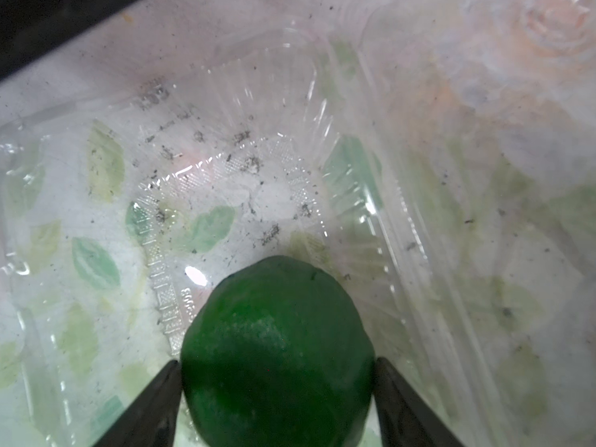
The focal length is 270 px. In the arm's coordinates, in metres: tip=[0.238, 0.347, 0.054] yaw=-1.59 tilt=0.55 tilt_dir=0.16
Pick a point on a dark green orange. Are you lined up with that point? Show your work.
Dark green orange: at (276, 349)
Spot straight below the gripper: (277, 369)
Offset right in the image ≈ 0.002 m
Offset up in the image ≈ 0.013 m
Image right, in the arm's axes = (cos(yaw), sin(yaw)) = (cos(-1.59), sin(-1.59)) = (-0.019, -1.000)
Image up, in the arm's axes = (-sin(yaw), cos(yaw)) = (1.000, -0.019)
Move = offset right × image right + offset up × image up = 0.002 × (-0.019, -1.000) + 0.013 × (1.000, -0.019) = (0.013, -0.002) m
Target = tip + move = (0.238, 0.347) + (0.013, -0.002) = (0.251, 0.345) m
Distance to move = √(0.013² + (-0.002)²) = 0.013 m
Lined up (within 0.02 m)? 0.013 < 0.02, so yes
